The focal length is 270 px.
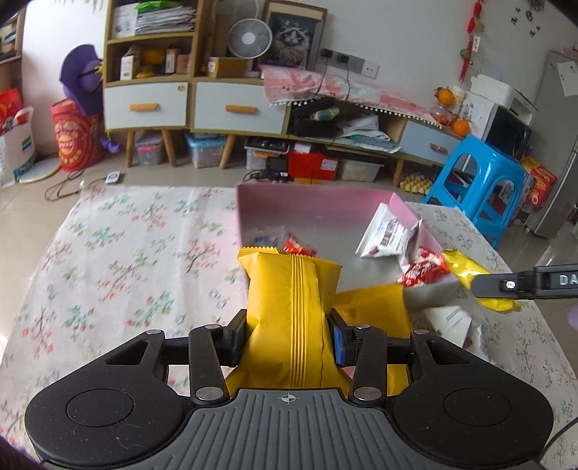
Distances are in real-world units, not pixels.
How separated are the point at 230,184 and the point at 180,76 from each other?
49.1 centimetres

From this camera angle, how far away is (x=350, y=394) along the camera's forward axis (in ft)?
0.198

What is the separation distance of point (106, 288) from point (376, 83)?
1.433 meters

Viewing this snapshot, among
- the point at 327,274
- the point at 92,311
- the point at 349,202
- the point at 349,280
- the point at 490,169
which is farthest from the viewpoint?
the point at 490,169

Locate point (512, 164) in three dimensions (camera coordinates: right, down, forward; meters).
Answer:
(0.947, -0.362, 0.812)

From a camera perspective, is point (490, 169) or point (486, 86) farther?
point (486, 86)

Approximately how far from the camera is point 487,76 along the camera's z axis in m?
1.053

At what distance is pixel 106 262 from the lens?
0.261 m

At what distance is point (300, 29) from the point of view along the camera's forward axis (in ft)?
2.990

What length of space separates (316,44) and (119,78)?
87.1 centimetres

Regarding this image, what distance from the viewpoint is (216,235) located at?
1.076 ft

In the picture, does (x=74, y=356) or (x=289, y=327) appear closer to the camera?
(x=289, y=327)

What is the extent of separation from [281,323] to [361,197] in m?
0.330

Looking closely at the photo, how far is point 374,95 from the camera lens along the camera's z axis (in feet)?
3.254

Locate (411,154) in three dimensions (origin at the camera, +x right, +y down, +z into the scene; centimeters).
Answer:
(58.9, -46.1, 115.6)

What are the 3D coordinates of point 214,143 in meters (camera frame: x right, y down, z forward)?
(-0.317, -0.448, 1.045)

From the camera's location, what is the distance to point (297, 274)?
0.130m

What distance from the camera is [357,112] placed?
1077 millimetres

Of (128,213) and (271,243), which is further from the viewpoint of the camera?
(128,213)

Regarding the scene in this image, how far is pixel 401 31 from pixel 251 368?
1.542 m

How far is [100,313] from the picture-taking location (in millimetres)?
213

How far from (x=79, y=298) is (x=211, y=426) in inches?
10.44

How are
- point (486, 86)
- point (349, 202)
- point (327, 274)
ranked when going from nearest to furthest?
point (327, 274), point (349, 202), point (486, 86)
